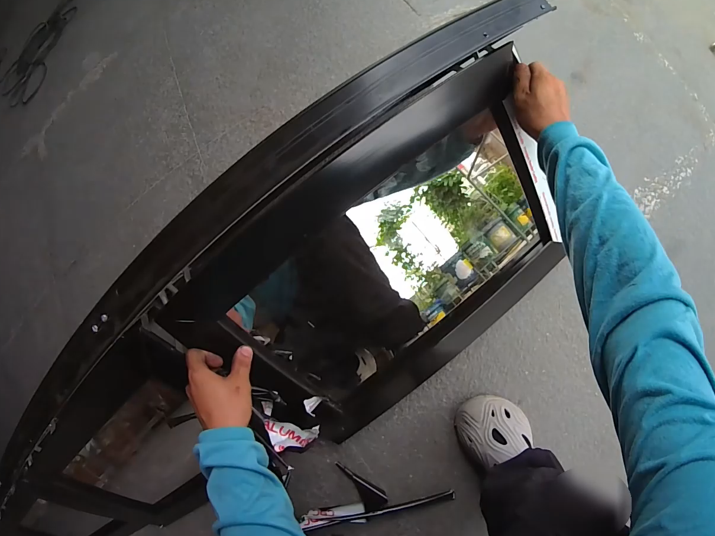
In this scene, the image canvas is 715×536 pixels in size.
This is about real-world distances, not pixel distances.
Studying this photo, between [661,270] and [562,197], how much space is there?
136mm

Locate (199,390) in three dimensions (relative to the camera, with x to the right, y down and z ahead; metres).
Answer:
(-0.180, 0.137, 0.366)

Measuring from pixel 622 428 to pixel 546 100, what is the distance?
0.345m

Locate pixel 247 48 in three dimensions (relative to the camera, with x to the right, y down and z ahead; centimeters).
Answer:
(-29.4, -53.1, 75.6)

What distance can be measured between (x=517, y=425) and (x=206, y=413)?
48.8 centimetres

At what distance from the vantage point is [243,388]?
0.386 metres

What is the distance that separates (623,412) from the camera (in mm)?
189

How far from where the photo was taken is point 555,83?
0.341 meters

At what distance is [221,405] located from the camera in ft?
1.182

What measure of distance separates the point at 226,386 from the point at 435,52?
401 millimetres

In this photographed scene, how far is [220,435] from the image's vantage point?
13.21 inches

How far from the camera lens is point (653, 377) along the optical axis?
0.171 m

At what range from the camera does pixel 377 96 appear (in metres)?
0.290

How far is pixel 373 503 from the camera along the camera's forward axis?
1.922 ft

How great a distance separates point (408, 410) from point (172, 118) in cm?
82.9

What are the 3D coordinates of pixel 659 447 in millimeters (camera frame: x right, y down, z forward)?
(177, 116, 145)

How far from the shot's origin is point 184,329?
411 millimetres
